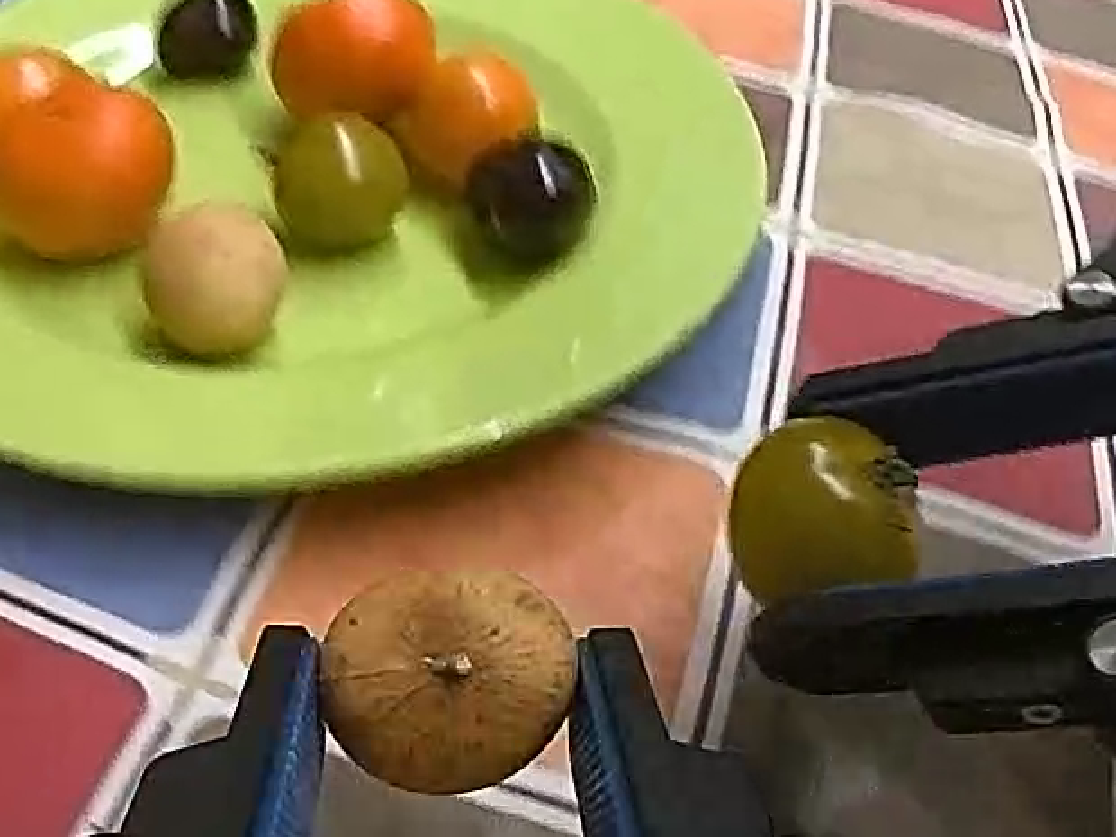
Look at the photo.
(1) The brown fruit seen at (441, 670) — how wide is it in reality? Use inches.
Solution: 1.1 in.
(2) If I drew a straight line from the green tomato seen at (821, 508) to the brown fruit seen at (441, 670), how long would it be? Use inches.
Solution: 2.1 in.
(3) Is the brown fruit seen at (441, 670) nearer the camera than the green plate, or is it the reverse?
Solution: The brown fruit.
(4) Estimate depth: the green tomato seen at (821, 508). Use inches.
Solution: 5.2 in.
